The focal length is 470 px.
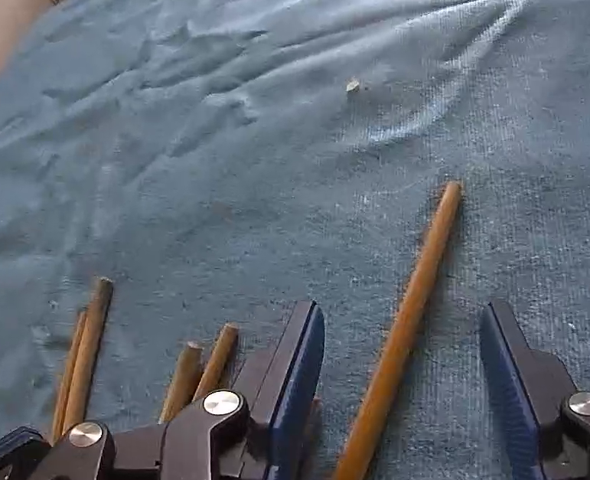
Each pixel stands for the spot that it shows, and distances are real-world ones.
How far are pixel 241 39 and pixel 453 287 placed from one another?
0.177 m

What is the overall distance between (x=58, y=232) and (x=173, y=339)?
11.2 centimetres

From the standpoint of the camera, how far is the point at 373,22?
0.645 feet

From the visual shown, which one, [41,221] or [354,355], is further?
[41,221]

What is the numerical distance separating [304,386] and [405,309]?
0.044 meters

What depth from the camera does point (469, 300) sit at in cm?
12.6

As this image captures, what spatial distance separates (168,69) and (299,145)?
0.399ft

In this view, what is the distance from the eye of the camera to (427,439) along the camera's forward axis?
11.5 centimetres

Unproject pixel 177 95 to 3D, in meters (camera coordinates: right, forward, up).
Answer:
(-0.065, 0.237, 0.074)

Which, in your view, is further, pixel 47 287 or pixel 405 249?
pixel 47 287

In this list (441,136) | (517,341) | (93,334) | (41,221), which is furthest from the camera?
(41,221)

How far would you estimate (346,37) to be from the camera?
20.0 cm

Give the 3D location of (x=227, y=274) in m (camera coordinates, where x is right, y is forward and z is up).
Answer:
(-0.024, 0.168, -0.012)

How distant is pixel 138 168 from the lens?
0.222 m

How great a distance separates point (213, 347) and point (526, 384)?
103 millimetres

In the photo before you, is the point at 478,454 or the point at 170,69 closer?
the point at 478,454

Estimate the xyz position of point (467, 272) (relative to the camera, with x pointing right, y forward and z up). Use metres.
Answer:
(0.049, 0.130, -0.010)

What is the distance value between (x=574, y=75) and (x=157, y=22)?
0.884 ft

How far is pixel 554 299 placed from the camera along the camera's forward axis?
115mm

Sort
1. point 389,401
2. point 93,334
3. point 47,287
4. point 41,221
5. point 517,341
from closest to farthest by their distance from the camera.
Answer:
point 517,341 → point 389,401 → point 93,334 → point 47,287 → point 41,221

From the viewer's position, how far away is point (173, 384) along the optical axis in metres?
0.154

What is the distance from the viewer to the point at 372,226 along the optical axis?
0.151 m

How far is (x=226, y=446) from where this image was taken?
3.14 inches
